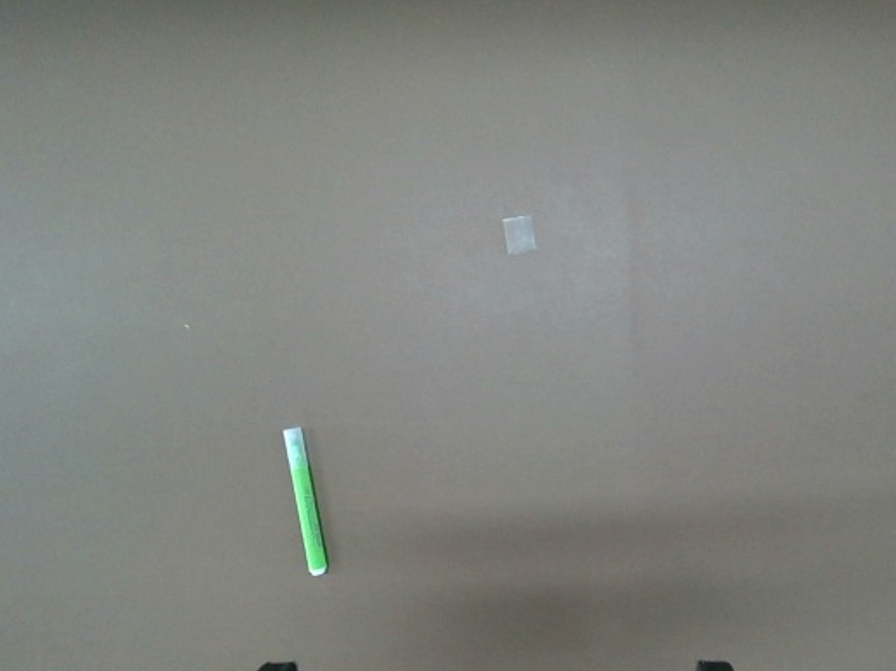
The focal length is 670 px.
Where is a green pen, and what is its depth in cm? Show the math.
Pixel: (307, 502)
Endpoints: (292, 427), (319, 575)
Span in pixels = √((319 − 292)² + (575 − 427)²) = 150 px
True span ≈ 13.4 cm
Distance from the camera = focal length × true span ÷ span in pixels = 670 × 13.4 ÷ 150 = 59.9 cm
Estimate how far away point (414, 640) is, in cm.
60.2
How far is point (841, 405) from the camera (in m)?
0.563
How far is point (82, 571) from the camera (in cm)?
61.4
